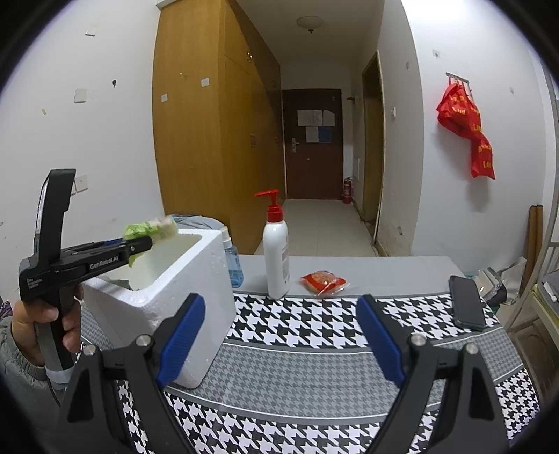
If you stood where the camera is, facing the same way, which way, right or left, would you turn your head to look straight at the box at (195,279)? Left.
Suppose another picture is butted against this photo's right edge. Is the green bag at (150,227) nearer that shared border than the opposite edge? No.
